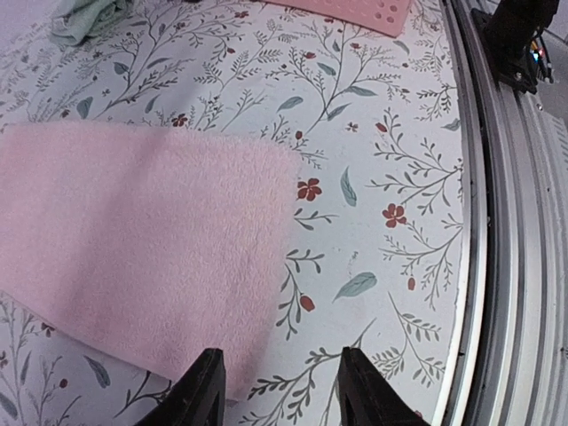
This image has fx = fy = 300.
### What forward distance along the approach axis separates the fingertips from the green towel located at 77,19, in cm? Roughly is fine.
29 cm.

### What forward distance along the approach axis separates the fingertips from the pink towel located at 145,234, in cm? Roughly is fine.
10 cm.

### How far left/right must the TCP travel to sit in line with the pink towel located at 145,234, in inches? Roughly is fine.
Left by 4 in.

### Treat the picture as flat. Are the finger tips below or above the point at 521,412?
Above.

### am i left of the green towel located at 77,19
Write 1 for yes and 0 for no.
0

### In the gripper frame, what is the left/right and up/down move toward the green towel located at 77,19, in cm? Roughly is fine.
Left by 26 cm, up by 19 cm.

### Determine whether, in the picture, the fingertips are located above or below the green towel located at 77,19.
Below.

